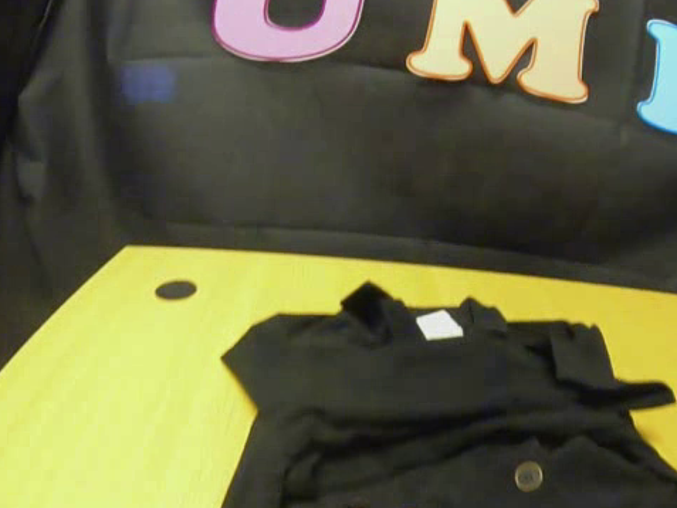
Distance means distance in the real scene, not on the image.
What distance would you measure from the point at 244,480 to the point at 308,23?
0.723 m

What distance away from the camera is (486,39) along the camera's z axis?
648mm

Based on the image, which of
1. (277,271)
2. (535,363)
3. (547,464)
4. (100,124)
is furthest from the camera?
(100,124)

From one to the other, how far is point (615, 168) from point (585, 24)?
1.043ft

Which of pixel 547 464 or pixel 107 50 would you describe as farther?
pixel 107 50

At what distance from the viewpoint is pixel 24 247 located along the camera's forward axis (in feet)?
2.350

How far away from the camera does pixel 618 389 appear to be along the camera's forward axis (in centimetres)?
27.6

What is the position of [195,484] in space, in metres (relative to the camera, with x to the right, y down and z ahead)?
(-0.099, 0.164, 0.246)

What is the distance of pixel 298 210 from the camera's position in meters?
0.761

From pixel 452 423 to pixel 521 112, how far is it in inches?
24.92

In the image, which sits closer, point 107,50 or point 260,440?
point 260,440

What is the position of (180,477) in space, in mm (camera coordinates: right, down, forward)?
(-110, 161, 251)

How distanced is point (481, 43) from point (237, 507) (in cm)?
77.3

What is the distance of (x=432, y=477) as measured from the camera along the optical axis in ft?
0.821

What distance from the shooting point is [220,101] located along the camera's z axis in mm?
701

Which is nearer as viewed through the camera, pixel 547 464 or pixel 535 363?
pixel 547 464

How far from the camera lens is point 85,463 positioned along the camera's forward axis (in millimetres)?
247

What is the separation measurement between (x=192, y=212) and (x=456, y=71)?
519mm

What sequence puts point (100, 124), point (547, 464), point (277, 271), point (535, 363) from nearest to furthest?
point (547, 464), point (535, 363), point (277, 271), point (100, 124)

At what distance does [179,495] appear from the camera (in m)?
0.235

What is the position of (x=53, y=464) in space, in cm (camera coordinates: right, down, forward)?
(-21.1, 15.5, 24.0)

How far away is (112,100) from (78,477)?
715mm

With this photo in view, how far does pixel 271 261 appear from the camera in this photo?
59.7 cm
